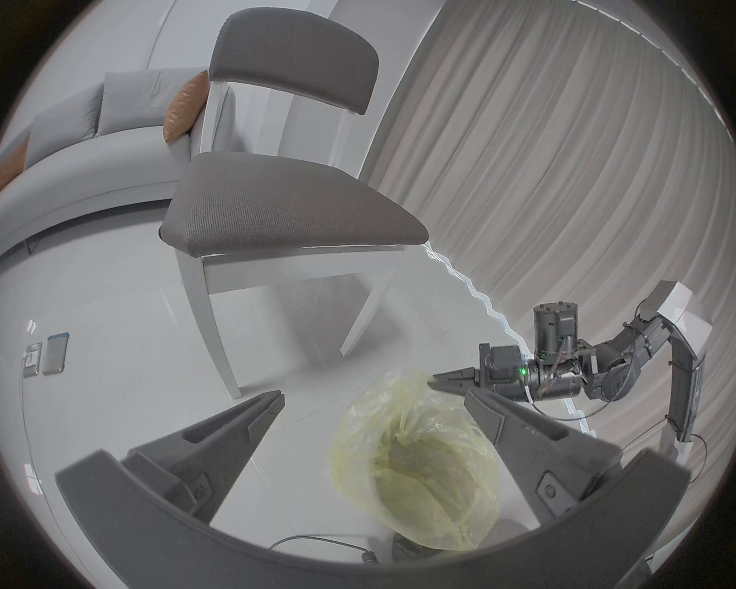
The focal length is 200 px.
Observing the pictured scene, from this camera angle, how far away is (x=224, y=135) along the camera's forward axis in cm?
57.6

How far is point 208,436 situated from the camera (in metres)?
0.045

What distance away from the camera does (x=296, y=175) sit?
11.98 inches

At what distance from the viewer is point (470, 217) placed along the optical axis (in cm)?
130.1

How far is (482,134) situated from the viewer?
3.446ft

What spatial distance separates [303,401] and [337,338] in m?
0.236

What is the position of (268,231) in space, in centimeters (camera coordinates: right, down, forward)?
(-9.5, -6.0, 17.0)

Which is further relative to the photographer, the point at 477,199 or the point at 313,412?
the point at 477,199

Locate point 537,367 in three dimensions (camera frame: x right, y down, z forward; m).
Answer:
(0.223, 0.097, 0.206)

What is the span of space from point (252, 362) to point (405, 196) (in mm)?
1706

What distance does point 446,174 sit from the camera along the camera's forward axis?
1326 mm

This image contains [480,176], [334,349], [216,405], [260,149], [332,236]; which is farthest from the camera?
[480,176]

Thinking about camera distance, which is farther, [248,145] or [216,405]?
[248,145]

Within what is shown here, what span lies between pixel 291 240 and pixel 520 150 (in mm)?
1606

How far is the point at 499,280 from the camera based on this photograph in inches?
48.62

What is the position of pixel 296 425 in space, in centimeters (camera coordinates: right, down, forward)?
(-17.6, 31.3, 41.1)

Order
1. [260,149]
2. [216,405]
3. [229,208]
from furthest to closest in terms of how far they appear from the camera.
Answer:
[260,149], [216,405], [229,208]

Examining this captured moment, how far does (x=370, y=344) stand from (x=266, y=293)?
16.03 inches

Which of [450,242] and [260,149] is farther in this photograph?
[450,242]

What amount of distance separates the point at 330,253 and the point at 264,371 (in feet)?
1.312

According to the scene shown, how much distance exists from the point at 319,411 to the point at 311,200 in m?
0.476

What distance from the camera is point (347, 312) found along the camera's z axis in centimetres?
74.0

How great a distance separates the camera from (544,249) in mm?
959
